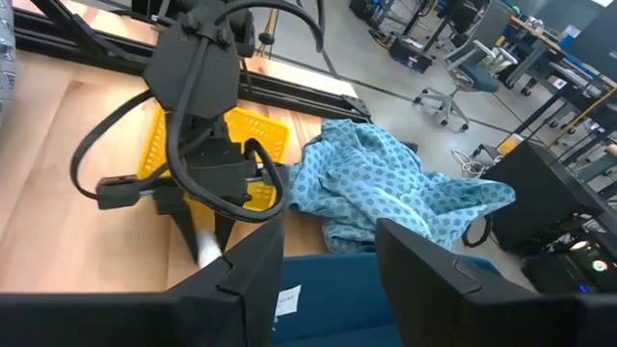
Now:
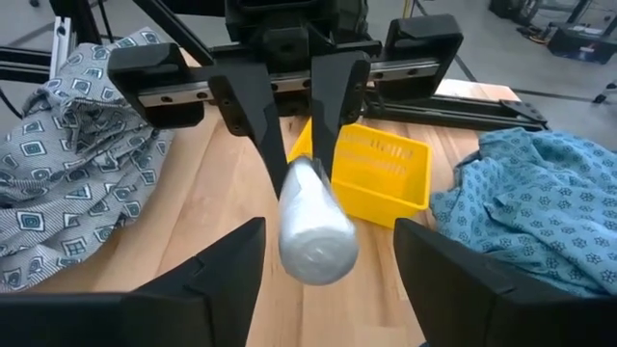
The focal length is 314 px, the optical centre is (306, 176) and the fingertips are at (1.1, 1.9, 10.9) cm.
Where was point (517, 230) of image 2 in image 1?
[336, 195]
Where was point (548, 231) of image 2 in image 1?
[354, 195]
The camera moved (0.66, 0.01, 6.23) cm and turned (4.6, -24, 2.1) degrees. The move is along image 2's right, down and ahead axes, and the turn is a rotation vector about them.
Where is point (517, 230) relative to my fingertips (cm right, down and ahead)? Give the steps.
Same point in image 1: (336, 195)
Lens distortion: small, but there's too little parallax to triangulate reliably
Estimated depth ≈ 28.5 cm
Right of the camera ≈ 19.4 cm
Down from the camera ≈ 5.0 cm
Offset = (right, down, depth) − fingertips = (19.4, 5.0, 28.5) − (1.1, 1.9, 10.9) = (18.3, 3.1, 17.6) cm
Would closing now pinch that exact spot? no
